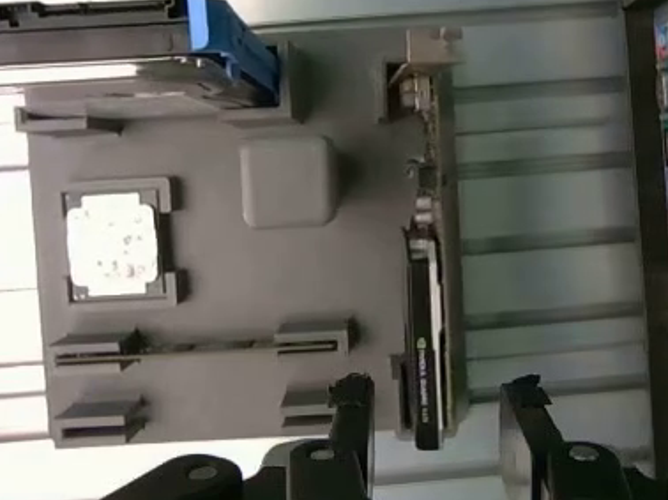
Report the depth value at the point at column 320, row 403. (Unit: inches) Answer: About 13.8 in.
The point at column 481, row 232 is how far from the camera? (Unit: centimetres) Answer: About 36.1 cm.
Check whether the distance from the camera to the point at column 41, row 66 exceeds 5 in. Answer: Yes.
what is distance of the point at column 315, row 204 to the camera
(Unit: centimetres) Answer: About 21.8 cm.
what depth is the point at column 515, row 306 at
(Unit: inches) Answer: About 14.3 in.
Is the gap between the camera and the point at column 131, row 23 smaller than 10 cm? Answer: No.
